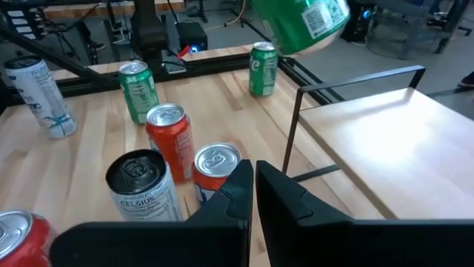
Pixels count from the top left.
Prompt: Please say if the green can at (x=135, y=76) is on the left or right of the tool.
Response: left

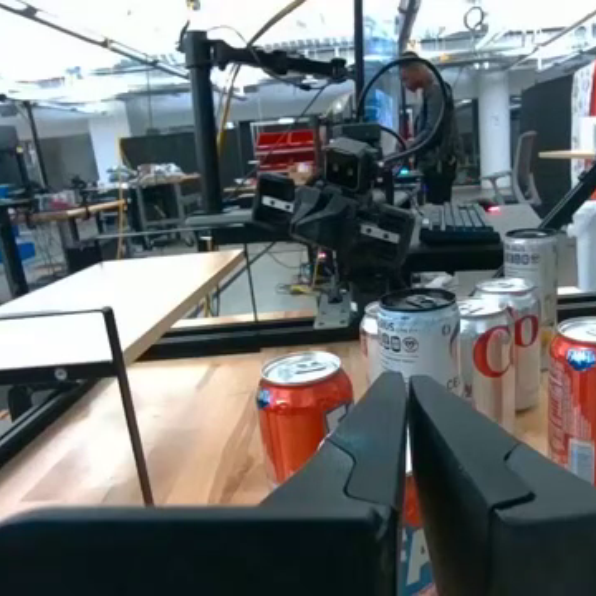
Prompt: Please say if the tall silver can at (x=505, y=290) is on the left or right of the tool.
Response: right

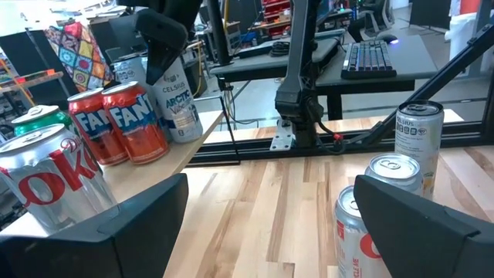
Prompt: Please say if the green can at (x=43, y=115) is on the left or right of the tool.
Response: left

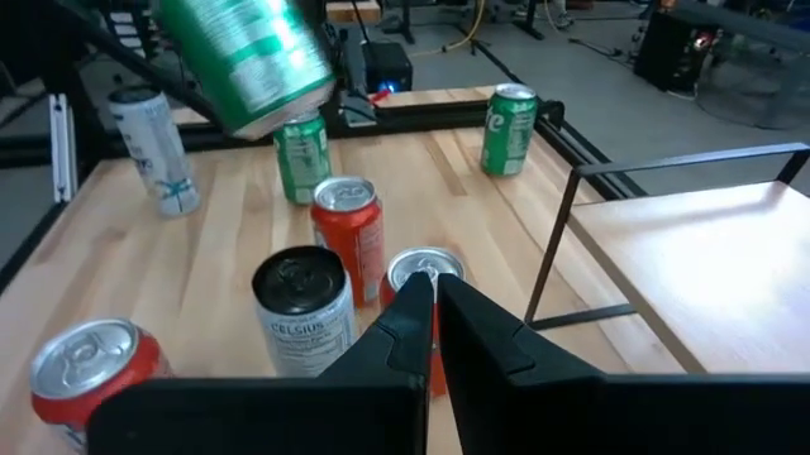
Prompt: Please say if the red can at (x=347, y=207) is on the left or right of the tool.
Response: left

